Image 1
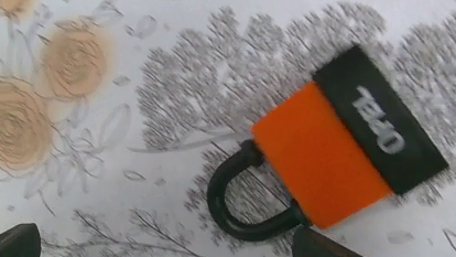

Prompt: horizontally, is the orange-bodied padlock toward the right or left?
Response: Right

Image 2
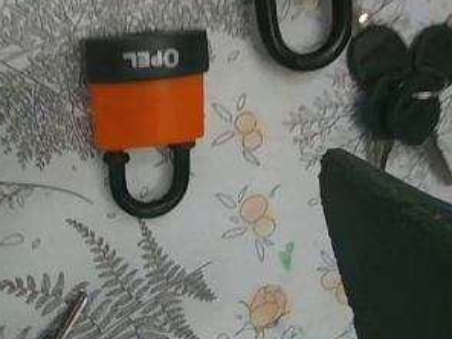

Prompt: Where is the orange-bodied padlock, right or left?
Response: Left

